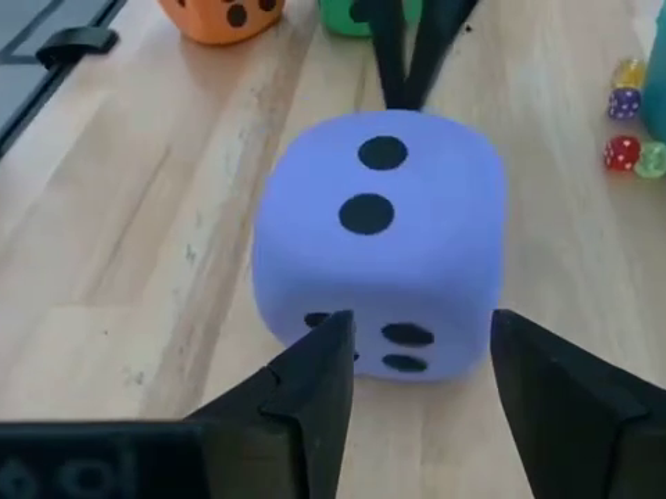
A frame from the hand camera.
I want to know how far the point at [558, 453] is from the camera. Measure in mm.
70 millimeters
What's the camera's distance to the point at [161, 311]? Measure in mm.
226 millimeters
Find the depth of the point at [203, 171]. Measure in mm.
279 millimeters
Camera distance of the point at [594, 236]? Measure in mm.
213 millimeters
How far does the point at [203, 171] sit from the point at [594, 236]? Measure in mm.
220 millimeters
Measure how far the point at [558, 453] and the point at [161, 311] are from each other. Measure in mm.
196 millimeters
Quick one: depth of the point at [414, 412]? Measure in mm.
180 millimeters
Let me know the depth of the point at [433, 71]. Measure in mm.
172 millimeters
